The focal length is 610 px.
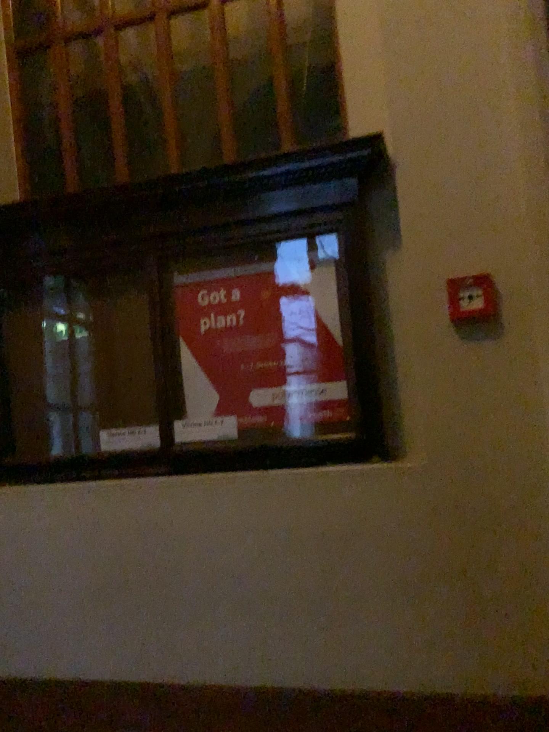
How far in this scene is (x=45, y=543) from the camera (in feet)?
7.76

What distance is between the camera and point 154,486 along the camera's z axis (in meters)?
2.25

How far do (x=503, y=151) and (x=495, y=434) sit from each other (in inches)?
34.9

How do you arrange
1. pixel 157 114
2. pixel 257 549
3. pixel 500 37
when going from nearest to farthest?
pixel 500 37
pixel 257 549
pixel 157 114

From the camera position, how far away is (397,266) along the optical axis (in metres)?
2.04

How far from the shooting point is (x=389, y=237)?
2158mm

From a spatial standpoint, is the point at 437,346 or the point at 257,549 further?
the point at 257,549

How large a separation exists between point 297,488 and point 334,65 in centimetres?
162

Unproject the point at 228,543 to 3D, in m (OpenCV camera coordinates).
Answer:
(-0.16, 0.66, 2.17)

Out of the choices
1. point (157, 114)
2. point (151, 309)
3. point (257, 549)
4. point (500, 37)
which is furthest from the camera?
point (157, 114)

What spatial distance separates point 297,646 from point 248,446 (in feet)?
2.33

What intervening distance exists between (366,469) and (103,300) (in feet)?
3.99

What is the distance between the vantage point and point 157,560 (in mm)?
2240

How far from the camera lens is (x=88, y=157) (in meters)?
2.73

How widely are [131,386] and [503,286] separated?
1.41 metres

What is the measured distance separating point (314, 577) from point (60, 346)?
4.42ft

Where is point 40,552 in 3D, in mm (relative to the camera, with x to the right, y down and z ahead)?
(-913, 759, 2371)

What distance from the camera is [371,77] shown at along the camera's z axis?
2172 mm

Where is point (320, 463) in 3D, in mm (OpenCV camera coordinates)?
(162, 362, 2086)

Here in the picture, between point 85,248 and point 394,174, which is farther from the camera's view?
point 85,248

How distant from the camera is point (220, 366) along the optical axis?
2293 millimetres

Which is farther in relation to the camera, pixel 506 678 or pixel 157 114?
pixel 157 114

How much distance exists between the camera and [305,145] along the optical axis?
90.5 inches
